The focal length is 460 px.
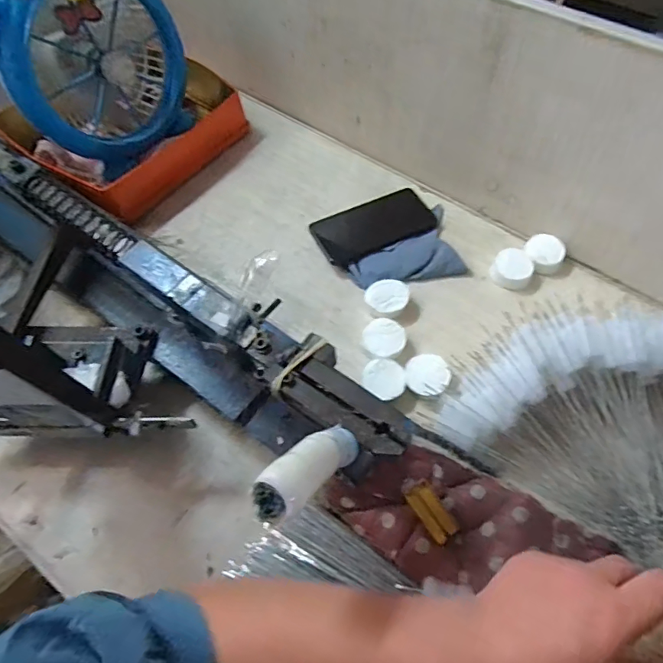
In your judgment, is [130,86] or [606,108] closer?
[606,108]

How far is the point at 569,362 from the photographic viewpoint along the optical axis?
42.9cm

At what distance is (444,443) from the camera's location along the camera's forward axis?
434mm

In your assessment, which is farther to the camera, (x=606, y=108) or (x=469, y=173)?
(x=469, y=173)

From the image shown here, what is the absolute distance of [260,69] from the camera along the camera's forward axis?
0.694 metres

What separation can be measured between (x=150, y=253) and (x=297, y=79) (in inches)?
16.28

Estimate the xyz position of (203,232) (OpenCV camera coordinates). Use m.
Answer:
(-0.166, -0.133, 0.630)

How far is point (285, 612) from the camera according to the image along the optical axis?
27.5 cm

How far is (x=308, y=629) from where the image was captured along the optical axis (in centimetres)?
26.5

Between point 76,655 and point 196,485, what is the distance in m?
0.240

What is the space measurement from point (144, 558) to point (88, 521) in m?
0.067

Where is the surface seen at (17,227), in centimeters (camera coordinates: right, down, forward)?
(-35.3, -12.2, 56.8)

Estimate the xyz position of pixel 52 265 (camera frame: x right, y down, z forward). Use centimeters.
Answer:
(-28.7, -7.1, 51.7)

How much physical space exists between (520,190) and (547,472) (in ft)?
1.090

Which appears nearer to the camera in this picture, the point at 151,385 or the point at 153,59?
the point at 151,385

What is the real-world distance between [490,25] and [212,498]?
0.545 m

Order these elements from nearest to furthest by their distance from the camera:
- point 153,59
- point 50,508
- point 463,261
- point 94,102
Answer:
1. point 50,508
2. point 463,261
3. point 94,102
4. point 153,59

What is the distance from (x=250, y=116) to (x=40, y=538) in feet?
1.918

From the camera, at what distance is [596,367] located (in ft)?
1.396

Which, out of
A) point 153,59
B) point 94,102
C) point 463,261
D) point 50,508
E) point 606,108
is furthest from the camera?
point 153,59

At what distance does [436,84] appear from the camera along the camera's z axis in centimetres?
52.9

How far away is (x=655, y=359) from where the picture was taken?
423 mm

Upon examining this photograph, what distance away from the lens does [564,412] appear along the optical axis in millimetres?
435
